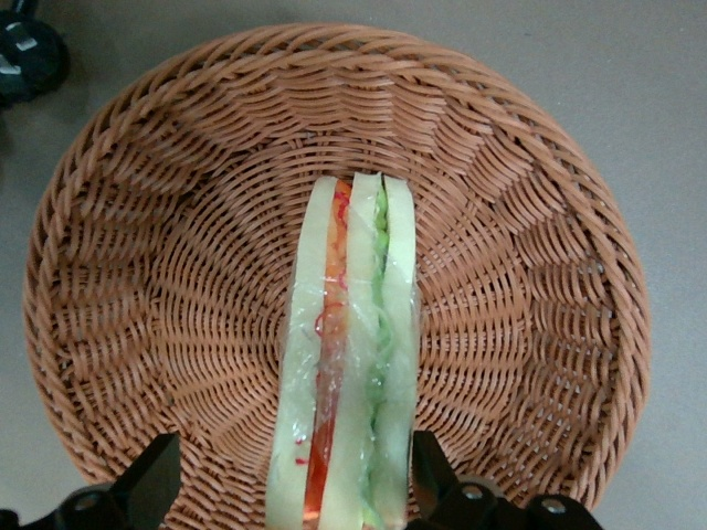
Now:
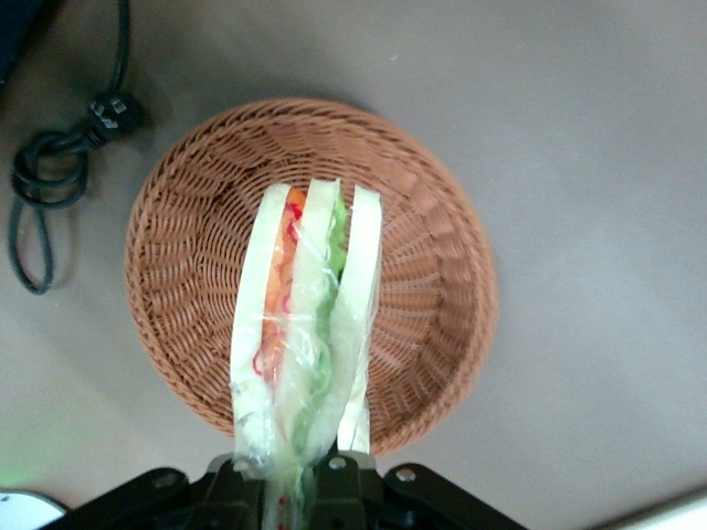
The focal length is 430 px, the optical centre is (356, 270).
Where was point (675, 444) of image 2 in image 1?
out of view
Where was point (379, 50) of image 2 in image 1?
out of view
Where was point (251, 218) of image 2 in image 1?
[240, 228]
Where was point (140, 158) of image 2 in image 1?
[63, 132]
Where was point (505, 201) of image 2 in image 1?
[634, 214]
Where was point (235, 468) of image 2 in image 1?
on the gripper
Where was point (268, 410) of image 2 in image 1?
moved
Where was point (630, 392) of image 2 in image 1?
out of view
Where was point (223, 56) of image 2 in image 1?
out of view
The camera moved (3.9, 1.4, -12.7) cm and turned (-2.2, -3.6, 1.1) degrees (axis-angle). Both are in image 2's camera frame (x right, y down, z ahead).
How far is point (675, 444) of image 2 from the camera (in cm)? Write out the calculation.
Match in image 1: out of view, so can't triangulate
Estimated depth ≈ 37.2 cm
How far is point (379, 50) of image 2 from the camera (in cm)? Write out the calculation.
Match in image 1: out of view, so can't triangulate
Estimated depth ≈ 31.8 cm
